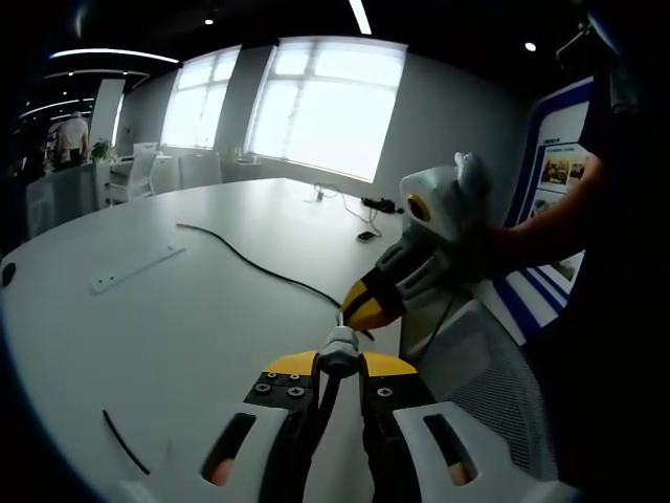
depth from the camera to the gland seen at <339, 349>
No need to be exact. 11 cm
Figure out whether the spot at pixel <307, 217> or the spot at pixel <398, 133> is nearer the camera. the spot at pixel <307, 217>
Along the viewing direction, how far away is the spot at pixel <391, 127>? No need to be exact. 195 cm
